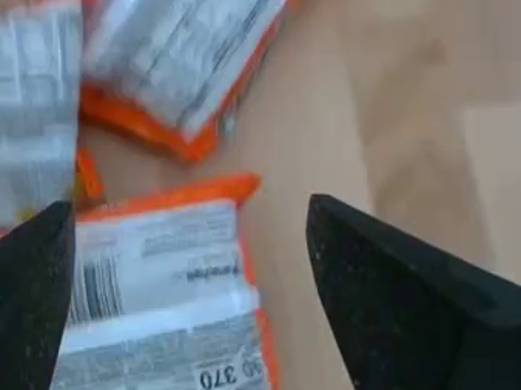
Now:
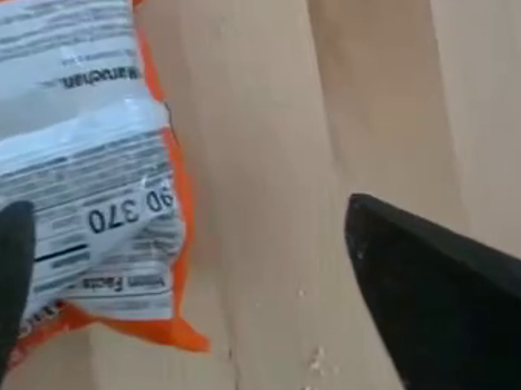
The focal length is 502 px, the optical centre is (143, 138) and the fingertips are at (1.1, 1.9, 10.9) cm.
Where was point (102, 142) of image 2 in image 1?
[212, 320]
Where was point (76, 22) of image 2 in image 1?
[197, 230]
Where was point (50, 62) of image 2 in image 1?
[178, 259]
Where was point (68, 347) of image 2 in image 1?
out of view
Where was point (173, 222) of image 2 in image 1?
[262, 386]
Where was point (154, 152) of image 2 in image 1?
[249, 330]
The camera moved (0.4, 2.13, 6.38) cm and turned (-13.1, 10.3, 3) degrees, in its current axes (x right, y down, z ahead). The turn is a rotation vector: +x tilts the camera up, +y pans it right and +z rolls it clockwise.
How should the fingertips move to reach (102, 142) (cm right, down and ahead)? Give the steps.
Match in image 1: (212, 320)
Lens distortion: small
Corrected for the turn = (212, 320) rotated by (13.1, -10.3, -3) degrees = (126, 196)
Shift in y = 196 − 142 = 54 px
Pixels from centre = 196 − 138 = 58 px
Depth = (focal length × move down − pixels from centre × move ahead) / shift = (502 × 2.13 − 58 × 6.38) / 54 = (1069.26 − 370.04) / 54 = 699.22 / 54 = 12.9 cm
Right of the camera = (x − centre x) × depth / focal length = (102 − 143) × 12.9 / 502 = -1.1 cm
Down from the camera = (y − centre y) × depth / focal length = (142 − 138) × 12.9 / 502 = 0.1 cm
Offset = (right, down, depth) − fingertips = (-1.1, 0.1, 12.9) − (1.1, 1.9, 10.9) = (-2.2, -1.8, 2.0) cm
Between the fingers? no
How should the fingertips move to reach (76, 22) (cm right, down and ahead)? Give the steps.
Match in image 1: (197, 230)
Lens distortion: small
Corrected for the turn = (197, 230) rotated by (13.1, -10.3, -3) degrees = (108, 113)
Shift in y = 113 − 22 = 91 px
Pixels from centre = 113 − 138 = -25 px
Depth = (focal length × move down − pixels from centre × move ahead) / shift = (502 × 2.13 − (-25) × 6.38) / 91 = (1069.26 − (-159.5)) / 91 = 1228.76 / 91 = 13.5 cm
Right of the camera = (x − centre x) × depth / focal length = (76 − 143) × 13.5 / 502 = -1.8 cm
Down from the camera = (y − centre y) × depth / focal length = (22 − 138) × 13.5 / 502 = -3.1 cm
Offset = (right, down, depth) − fingertips = (-1.8, -3.1, 13.5) − (1.1, 1.9, 10.9) = (-2.9, -5.0, 2.6) cm
Between the fingers? no
